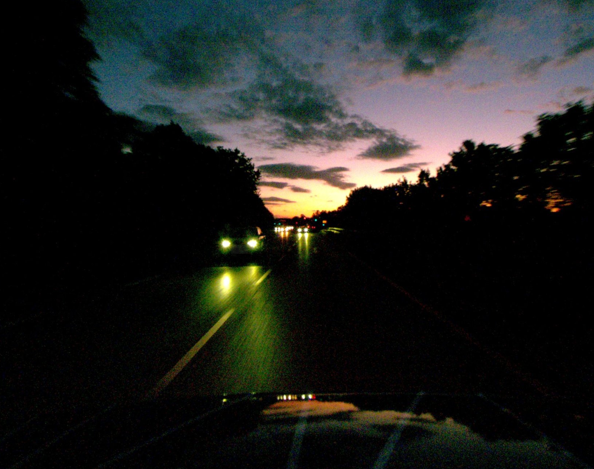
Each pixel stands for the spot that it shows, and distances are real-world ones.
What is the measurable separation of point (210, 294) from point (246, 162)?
56614mm

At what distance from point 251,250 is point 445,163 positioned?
3472 cm

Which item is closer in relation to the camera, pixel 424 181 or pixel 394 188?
pixel 424 181

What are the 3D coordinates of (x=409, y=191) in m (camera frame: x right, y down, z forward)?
(21.31, -8.23, 62.10)

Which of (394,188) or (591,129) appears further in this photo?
(394,188)

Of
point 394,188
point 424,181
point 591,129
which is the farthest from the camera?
point 394,188

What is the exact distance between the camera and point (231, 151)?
62.9m

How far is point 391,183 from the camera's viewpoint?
6888 cm

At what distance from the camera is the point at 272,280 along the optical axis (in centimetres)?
1054

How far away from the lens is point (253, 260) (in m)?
16.7

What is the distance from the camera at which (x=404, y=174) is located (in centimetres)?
6325

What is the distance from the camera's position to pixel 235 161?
62719mm

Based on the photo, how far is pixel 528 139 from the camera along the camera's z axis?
78.1 ft

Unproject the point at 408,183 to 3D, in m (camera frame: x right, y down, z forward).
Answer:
(21.77, -9.93, 63.43)

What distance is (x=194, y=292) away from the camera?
8.81 m

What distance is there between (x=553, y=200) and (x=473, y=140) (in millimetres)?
14025

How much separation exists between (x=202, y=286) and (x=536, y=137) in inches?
979

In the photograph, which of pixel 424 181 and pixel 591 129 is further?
pixel 424 181

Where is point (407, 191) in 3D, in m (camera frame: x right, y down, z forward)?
(20.89, -8.20, 62.11)

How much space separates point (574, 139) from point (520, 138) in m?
3.34

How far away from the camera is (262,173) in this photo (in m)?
65.1

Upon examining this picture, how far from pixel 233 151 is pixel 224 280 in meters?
58.5

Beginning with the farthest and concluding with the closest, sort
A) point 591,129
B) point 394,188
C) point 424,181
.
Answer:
1. point 394,188
2. point 424,181
3. point 591,129
